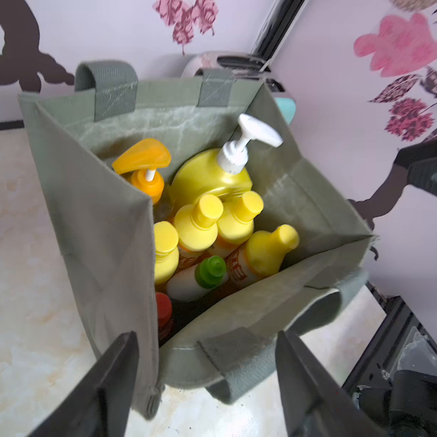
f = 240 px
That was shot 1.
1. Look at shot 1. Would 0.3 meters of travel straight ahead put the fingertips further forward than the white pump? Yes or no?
yes
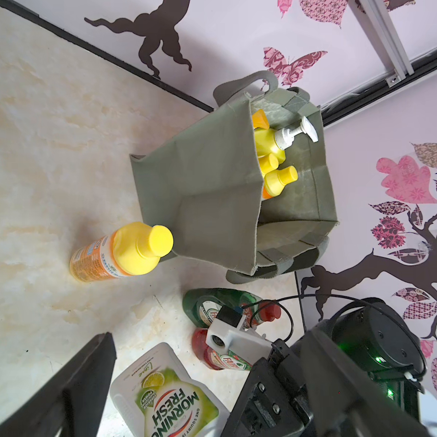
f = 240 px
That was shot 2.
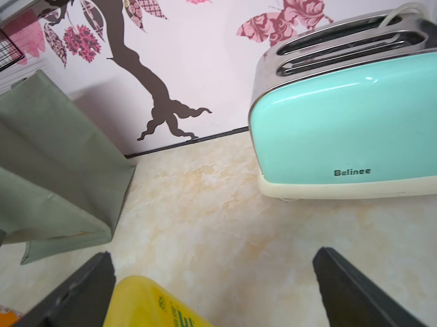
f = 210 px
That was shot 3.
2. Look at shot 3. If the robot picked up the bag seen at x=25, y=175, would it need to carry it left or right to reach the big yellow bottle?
right
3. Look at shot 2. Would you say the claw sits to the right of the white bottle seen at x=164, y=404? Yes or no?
yes
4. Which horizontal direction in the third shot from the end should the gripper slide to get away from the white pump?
left
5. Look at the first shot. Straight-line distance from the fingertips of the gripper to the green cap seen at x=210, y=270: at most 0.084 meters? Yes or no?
no
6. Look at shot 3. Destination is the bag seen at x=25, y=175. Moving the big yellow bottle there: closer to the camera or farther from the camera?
farther
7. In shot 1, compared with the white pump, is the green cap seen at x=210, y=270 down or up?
down
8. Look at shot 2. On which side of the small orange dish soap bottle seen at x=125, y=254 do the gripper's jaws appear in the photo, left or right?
right
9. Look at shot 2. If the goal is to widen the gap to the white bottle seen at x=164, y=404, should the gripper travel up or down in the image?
up
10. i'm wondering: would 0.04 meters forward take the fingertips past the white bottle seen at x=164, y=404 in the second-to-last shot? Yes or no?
no
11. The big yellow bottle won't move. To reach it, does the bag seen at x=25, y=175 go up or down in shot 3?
down
